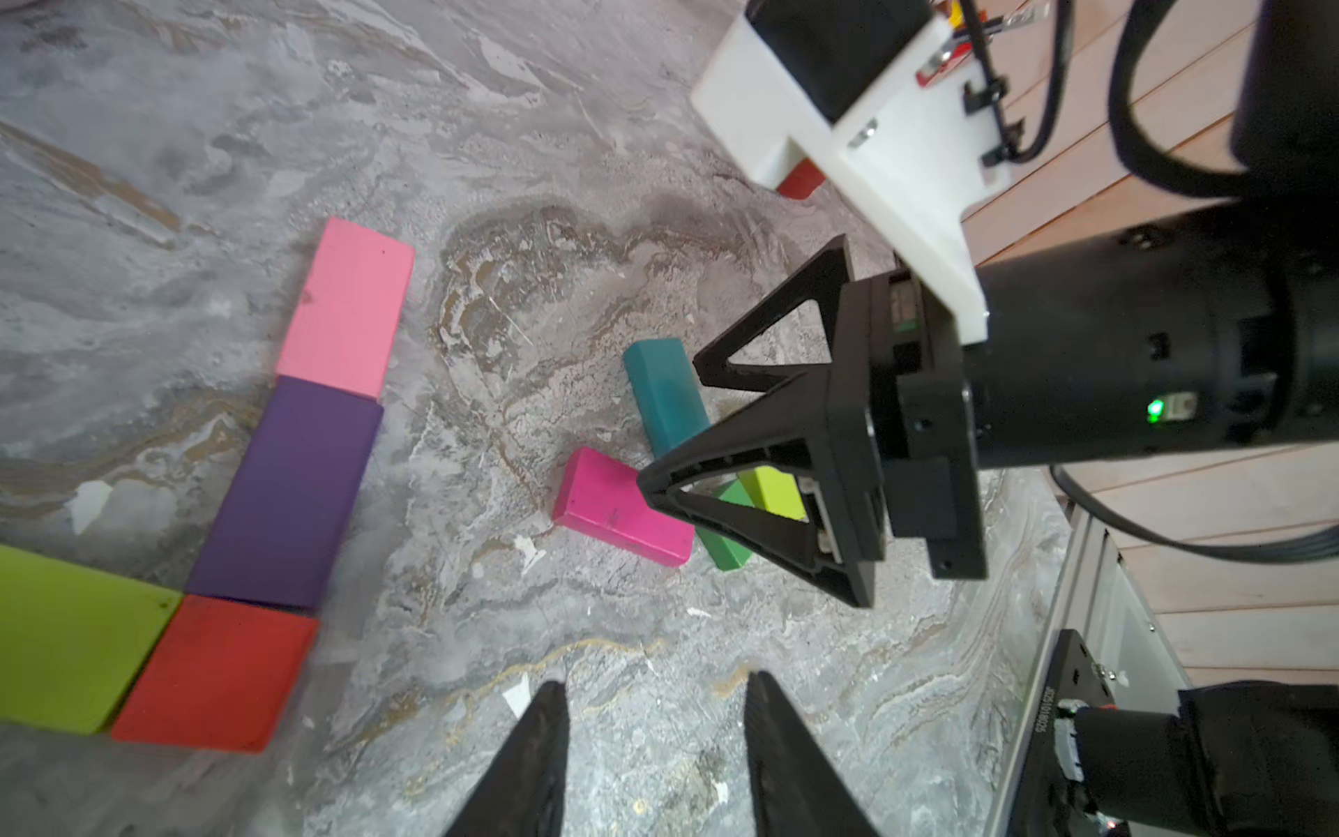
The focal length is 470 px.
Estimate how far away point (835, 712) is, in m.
0.236
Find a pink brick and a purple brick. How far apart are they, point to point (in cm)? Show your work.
Pink brick: at (602, 507), depth ≈ 18.4 cm
Purple brick: at (267, 556), depth ≈ 12.7 cm
Offset in the image plane ≈ 8.4 cm
Depth offset = 18.4 - 12.7 = 5.7 cm
Straight-line distance = √(offset in the image plane² + depth offset²) = √(8.4² + 5.7²) = 10.2 cm
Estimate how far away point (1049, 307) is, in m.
0.115
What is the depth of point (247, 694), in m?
0.117
